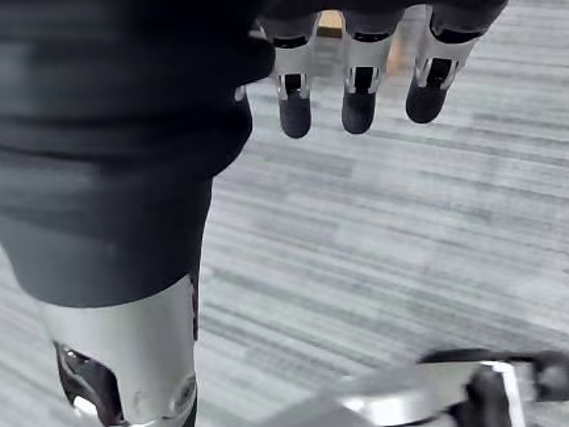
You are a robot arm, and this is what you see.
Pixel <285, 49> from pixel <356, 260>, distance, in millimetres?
509
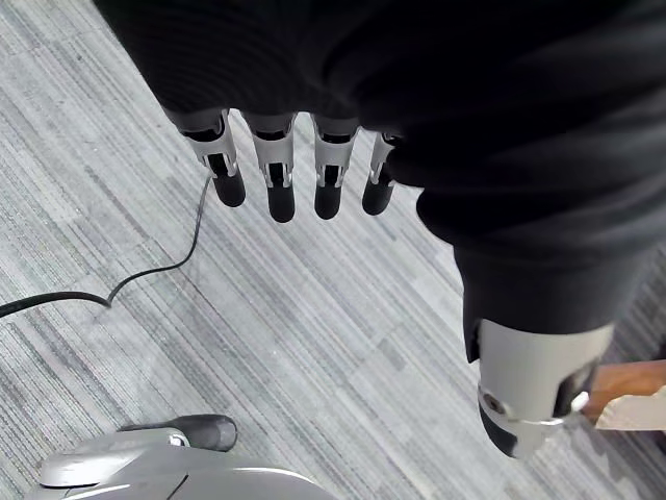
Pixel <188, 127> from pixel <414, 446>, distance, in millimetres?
679
